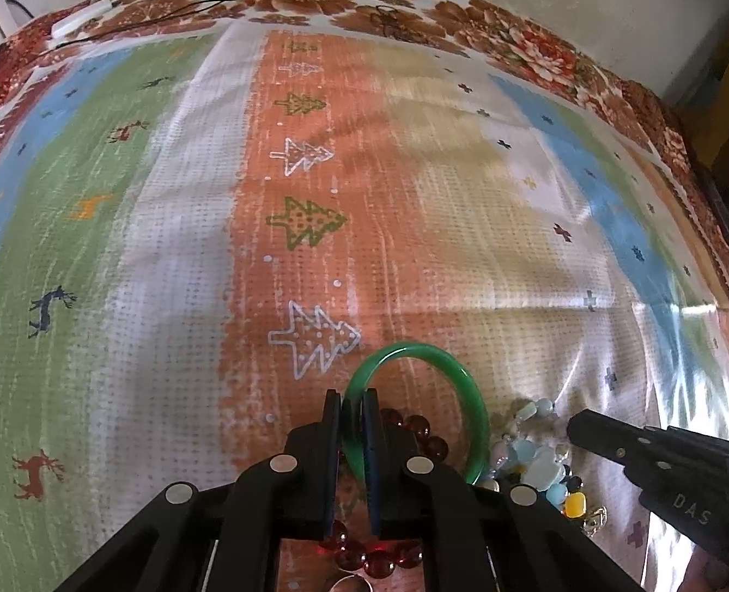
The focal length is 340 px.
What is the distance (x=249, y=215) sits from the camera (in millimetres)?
174

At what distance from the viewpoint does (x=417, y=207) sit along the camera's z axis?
0.672 feet

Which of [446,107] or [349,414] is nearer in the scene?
[349,414]

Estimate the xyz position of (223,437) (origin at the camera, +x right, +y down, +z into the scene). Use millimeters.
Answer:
(-57, 56, 117)

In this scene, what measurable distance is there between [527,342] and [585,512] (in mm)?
111

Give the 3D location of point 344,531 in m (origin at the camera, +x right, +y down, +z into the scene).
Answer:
(-0.007, 0.092, 0.108)

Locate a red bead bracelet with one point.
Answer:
(371, 557)

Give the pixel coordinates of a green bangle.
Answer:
(476, 400)

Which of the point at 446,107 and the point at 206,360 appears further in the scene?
the point at 446,107

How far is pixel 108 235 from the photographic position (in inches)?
5.76

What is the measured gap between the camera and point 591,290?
8.19 inches

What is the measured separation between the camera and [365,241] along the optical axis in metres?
0.183

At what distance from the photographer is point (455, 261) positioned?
18.9cm

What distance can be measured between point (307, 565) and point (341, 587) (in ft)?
0.058

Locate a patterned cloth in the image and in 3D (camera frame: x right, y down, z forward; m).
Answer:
(125, 266), at (-0.123, -0.018, 0.141)

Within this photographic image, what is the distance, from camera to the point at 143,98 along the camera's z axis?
0.213m

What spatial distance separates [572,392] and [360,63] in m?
0.364

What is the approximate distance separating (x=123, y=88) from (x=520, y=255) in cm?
38.2

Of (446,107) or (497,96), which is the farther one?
(497,96)

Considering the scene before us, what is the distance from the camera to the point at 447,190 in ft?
0.719
